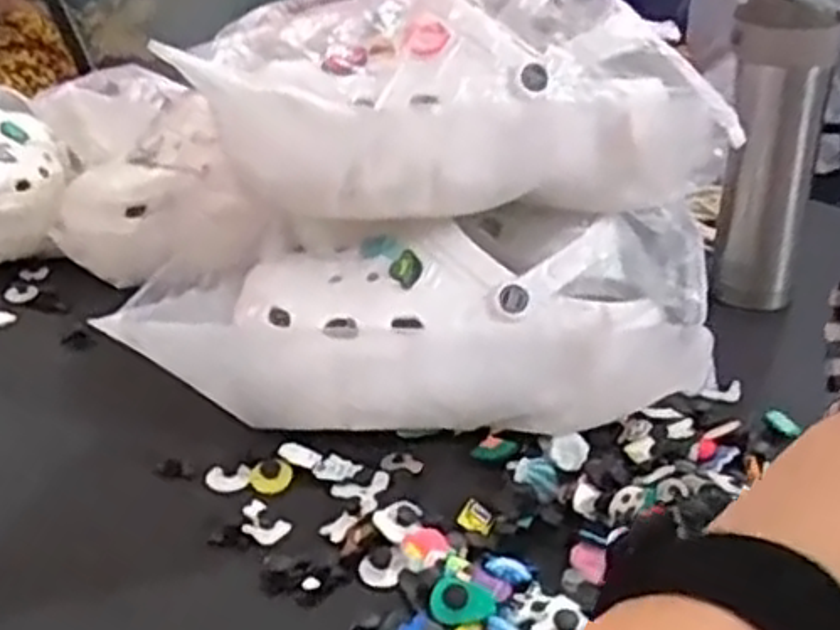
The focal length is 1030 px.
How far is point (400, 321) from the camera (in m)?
0.572
